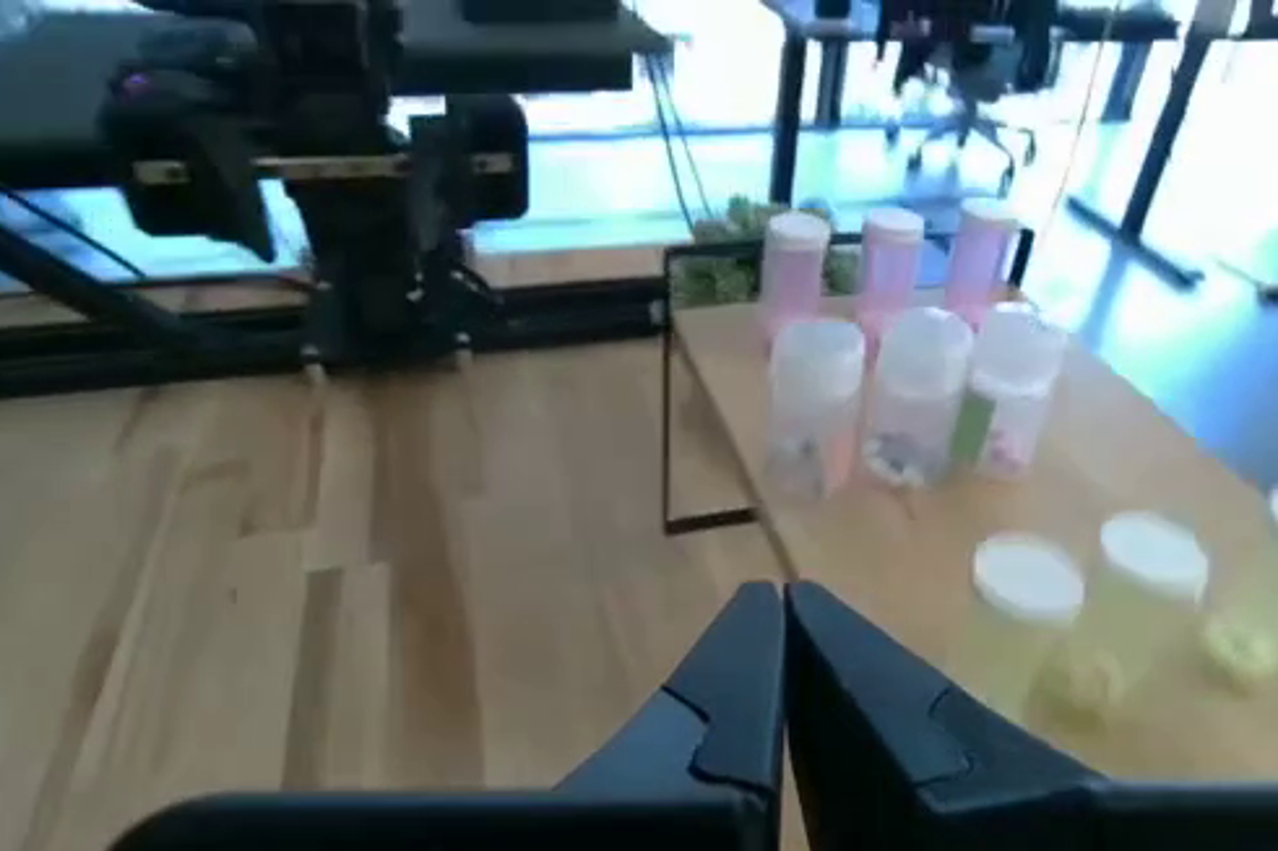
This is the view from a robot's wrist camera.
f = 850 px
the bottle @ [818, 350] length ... 6.7 cm
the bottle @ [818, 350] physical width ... 3.1 cm
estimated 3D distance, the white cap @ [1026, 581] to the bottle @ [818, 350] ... 11.2 cm
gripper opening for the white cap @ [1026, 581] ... 2.6 cm
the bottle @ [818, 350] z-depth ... 28.3 cm
